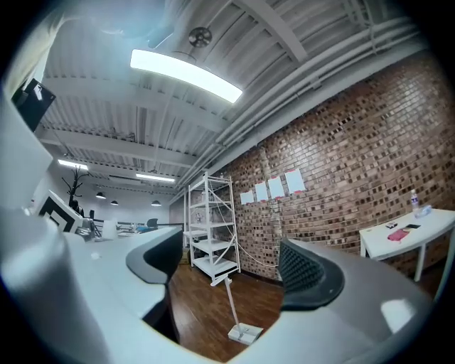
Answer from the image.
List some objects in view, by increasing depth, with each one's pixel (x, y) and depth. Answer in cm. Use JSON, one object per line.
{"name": "white paper sheet", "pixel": [296, 184], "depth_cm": 127.2}
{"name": "white paper sheet", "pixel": [274, 183], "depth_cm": 152.9}
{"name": "white paper sheet", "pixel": [261, 194], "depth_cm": 168.6}
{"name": "white metal shelf", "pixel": [210, 225], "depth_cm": 170.9}
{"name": "white metal shelf", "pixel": [223, 265], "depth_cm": 174.5}
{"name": "black office chair", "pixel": [151, 222], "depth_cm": 182.4}
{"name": "white metal shelf", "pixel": [216, 244], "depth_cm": 191.7}
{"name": "white paper sheet", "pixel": [247, 197], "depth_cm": 192.7}
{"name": "white metal shelf", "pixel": [212, 204], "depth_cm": 226.5}
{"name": "white metal shelf", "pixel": [193, 233], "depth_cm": 260.8}

